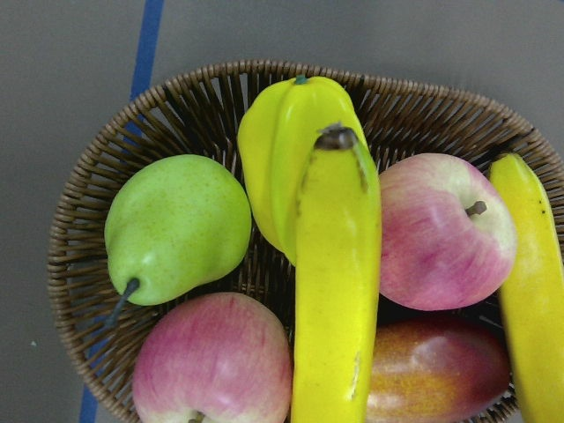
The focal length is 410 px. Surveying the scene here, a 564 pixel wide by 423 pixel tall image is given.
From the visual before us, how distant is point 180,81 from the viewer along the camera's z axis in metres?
0.20

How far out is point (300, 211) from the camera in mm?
165

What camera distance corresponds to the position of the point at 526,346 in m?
0.22

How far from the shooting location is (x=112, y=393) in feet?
0.73

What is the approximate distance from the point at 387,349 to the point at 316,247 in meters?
0.10

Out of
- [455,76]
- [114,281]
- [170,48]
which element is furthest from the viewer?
[455,76]

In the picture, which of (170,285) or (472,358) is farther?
(472,358)

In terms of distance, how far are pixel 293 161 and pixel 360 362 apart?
9.4cm

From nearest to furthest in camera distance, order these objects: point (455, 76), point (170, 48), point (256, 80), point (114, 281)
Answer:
point (114, 281) → point (256, 80) → point (170, 48) → point (455, 76)

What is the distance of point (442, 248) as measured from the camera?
0.19 meters

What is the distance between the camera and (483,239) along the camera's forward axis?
0.19 m

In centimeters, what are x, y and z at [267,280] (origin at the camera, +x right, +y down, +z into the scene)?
(-1.0, 4.5, 26.1)

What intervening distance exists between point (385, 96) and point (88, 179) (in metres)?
0.16

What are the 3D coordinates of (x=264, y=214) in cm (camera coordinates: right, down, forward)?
(-0.9, 0.2, 20.8)

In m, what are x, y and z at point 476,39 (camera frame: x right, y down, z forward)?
(0.126, -0.111, 0.264)

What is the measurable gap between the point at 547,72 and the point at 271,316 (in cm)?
24.5

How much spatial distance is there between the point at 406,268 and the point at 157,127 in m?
0.15

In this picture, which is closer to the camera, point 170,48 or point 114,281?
point 114,281

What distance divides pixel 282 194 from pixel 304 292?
0.04 m

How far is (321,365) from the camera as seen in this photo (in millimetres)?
185

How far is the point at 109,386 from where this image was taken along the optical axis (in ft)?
0.74

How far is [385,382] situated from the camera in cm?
21.9

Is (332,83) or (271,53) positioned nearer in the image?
(332,83)
